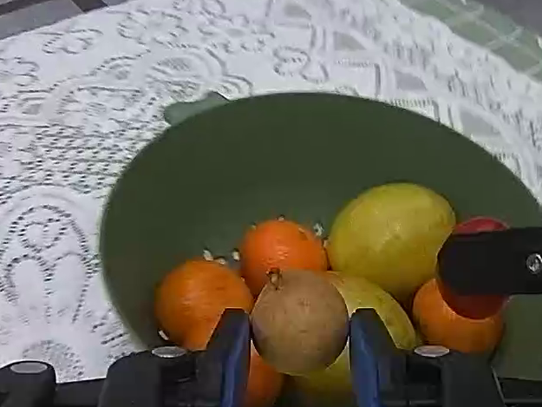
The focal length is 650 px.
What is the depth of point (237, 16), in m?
0.573
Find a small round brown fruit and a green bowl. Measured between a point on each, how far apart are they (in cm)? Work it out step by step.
Small round brown fruit: at (301, 314), depth ≈ 14.0 cm
Green bowl: at (233, 166), depth ≈ 33.4 cm
Offset in the image plane ≈ 5.0 cm
Depth offset = 33.4 - 14.0 = 19.4 cm
Straight-line distance = √(offset in the image plane² + depth offset²) = √(5.0² + 19.4²) = 20.0 cm
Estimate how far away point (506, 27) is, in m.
0.621
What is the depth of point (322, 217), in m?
0.364
